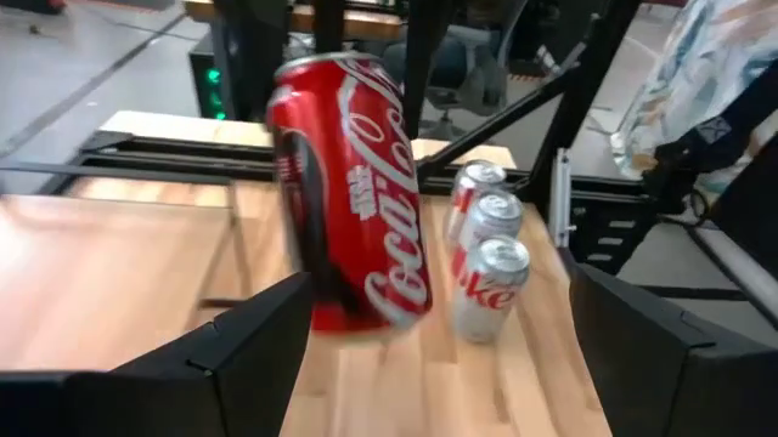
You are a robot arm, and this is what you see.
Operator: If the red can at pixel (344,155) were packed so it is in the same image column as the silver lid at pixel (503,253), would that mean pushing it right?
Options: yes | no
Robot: yes
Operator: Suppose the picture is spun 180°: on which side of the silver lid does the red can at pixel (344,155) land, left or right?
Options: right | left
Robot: right
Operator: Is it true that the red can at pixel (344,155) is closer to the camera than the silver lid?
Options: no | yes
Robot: yes
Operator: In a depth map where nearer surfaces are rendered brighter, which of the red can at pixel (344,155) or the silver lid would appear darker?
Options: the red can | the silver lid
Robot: the silver lid
